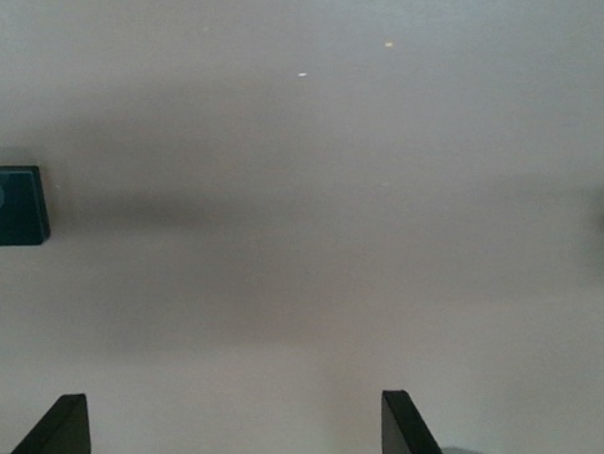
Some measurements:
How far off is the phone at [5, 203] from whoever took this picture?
48.3 cm

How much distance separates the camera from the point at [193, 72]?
46.0 cm

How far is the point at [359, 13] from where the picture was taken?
44.6 cm

